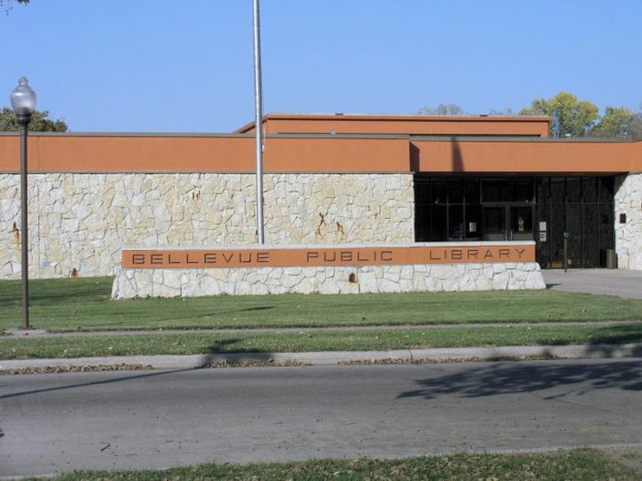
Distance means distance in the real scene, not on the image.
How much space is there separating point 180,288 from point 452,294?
24.0 ft

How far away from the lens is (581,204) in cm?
3662

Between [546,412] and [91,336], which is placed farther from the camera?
[91,336]

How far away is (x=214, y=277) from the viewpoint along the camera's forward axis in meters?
22.8

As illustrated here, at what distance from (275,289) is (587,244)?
61.3 feet

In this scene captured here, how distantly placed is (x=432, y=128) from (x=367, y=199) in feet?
29.5

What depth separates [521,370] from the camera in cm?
1170

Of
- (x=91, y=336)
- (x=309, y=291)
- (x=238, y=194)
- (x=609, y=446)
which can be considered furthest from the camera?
(x=238, y=194)

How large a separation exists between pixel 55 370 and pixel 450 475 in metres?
7.54

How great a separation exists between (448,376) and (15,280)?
22.0 meters

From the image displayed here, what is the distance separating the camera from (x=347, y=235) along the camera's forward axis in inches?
1252

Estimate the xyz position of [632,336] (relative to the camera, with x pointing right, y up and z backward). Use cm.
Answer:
(516, -159, -1393)

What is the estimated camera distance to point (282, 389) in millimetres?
10352

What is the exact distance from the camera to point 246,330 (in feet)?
49.9

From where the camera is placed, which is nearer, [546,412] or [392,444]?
[392,444]

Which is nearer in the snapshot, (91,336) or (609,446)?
(609,446)

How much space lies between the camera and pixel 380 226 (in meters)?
32.0

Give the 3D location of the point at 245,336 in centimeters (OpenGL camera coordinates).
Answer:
(-128, -163, -1426)

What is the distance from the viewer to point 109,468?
6.70 meters

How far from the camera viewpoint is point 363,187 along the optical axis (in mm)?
32000

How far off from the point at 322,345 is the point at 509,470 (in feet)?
22.9

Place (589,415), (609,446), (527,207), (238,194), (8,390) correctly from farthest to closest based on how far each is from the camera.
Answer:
(527,207), (238,194), (8,390), (589,415), (609,446)

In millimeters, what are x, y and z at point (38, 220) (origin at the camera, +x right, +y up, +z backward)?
(-9980, 710, -29734)
